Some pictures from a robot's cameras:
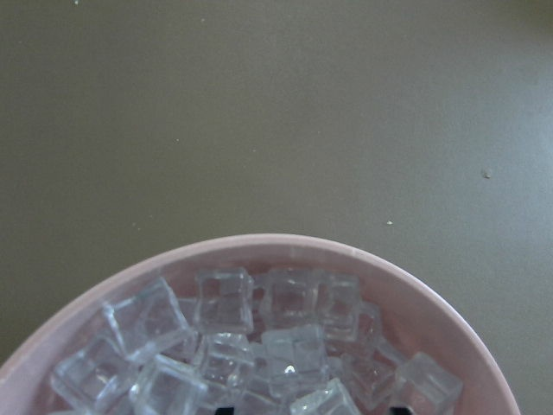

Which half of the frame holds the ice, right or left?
left
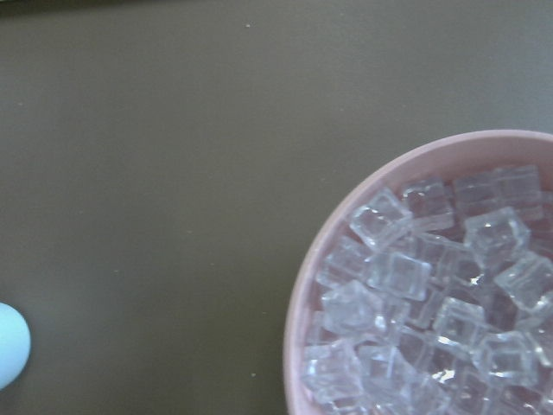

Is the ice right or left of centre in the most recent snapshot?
right
